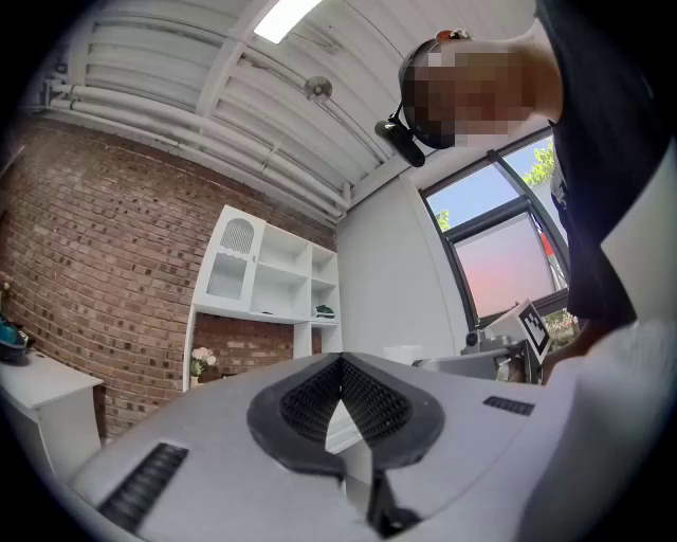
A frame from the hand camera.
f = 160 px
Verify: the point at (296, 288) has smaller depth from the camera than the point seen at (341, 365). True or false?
False.
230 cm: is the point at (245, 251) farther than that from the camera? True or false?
False.
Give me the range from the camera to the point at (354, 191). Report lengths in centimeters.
Maybe 206.1 cm.
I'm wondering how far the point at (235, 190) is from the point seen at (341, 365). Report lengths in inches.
approx 76.2 in
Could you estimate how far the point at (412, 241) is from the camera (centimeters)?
Looks like 143.1 cm.
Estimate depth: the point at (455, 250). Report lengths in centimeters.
The depth is 138.4 cm.
